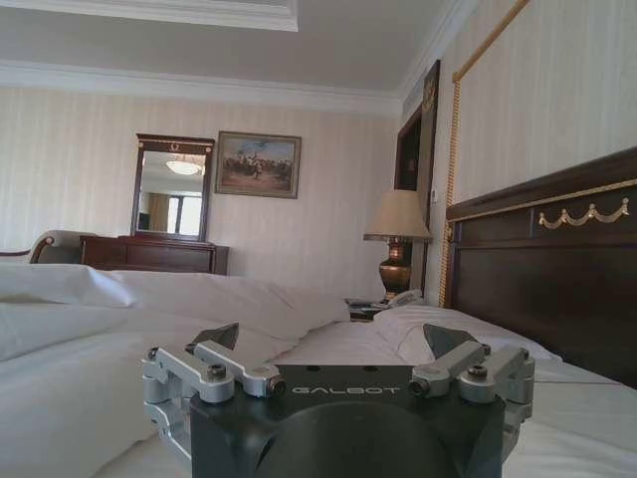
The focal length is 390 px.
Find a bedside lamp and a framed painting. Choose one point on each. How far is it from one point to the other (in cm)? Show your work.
Bedside lamp: at (396, 224), depth ~ 237.0 cm
Framed painting: at (257, 164), depth ~ 375.3 cm
Offset in the image plane ~ 122.4 cm
Depth offset = 375.3 - 237.0 = 138.3 cm
Distance = sqrt(offset in the image plane**2 + depth offset**2) = sqrt(122.4**2 + 138.3**2) = 184.7 cm
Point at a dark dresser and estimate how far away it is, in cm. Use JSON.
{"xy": [124, 253], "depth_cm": 326.0}
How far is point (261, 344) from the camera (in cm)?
101.1
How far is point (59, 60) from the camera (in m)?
3.58
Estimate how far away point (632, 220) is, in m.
0.88
